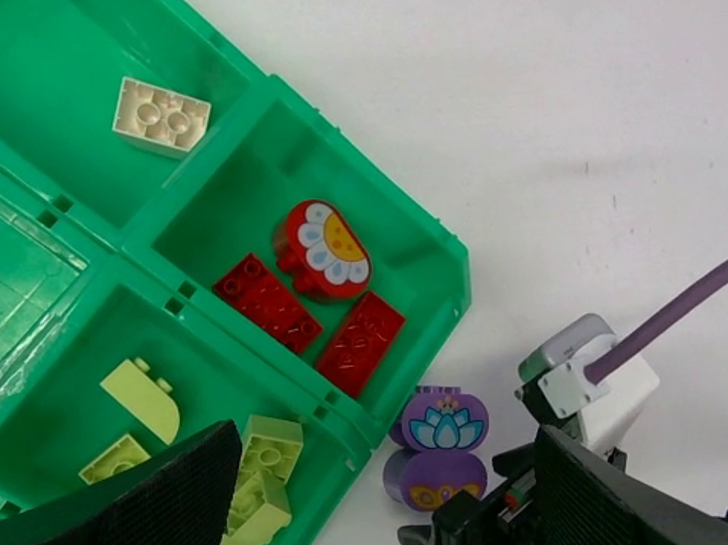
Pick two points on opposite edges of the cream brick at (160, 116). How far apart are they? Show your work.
True size ≈ 3.3 cm
Edges: (151, 144), (169, 89)
Apparent size = √((169 − 151)² + (144 − 89)²) = 58 px
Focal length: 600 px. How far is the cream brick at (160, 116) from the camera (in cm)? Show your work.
Depth = focal length × true size / apparent size = 600 × 3.3 / 58 = 34.1 cm
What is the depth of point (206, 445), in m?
0.128
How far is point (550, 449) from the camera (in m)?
0.135
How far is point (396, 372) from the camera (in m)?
0.364
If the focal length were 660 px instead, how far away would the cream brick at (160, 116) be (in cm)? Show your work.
Depth = focal length × true size / apparent size = 660 × 3.3 / 58 = 37.6 cm
